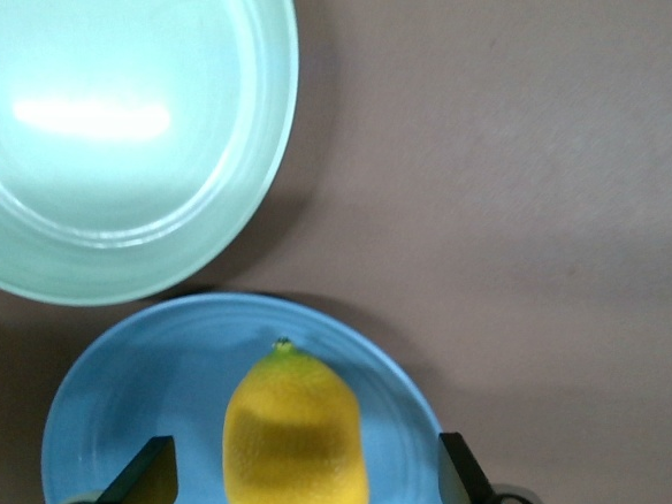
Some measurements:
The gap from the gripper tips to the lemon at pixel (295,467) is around 0.4 inches.
